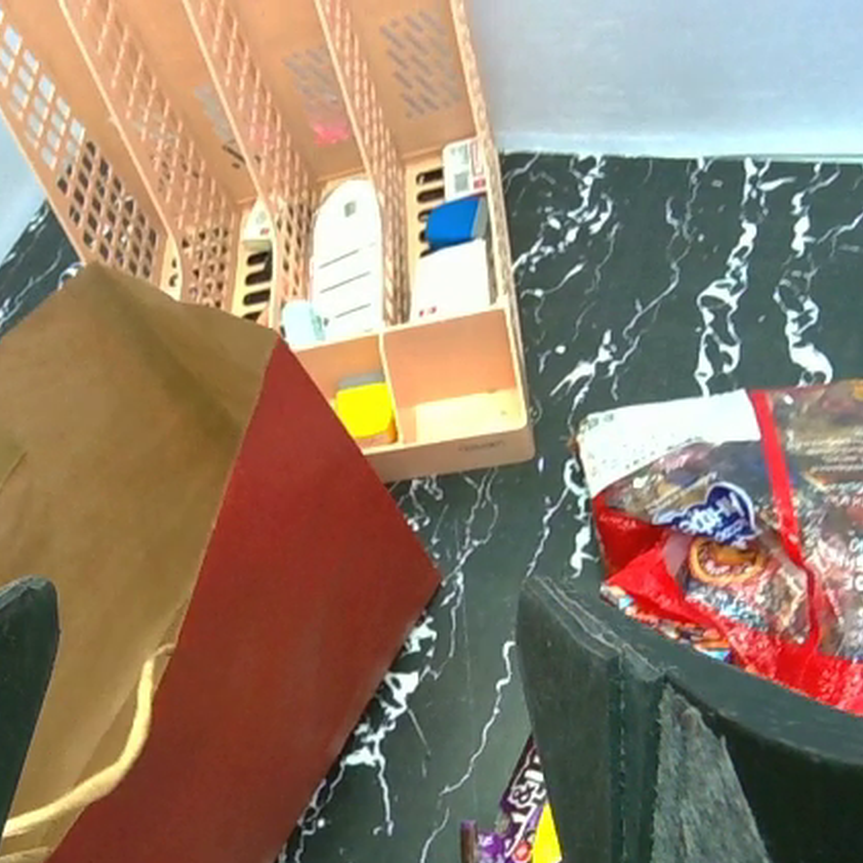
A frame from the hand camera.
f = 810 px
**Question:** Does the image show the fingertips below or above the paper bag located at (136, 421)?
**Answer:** below

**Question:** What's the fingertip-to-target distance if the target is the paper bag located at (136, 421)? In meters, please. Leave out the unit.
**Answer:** 0.313

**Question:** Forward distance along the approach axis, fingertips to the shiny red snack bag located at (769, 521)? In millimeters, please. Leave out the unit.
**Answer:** 151

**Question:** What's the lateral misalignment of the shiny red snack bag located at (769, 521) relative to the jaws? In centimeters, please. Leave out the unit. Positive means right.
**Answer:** +22.1

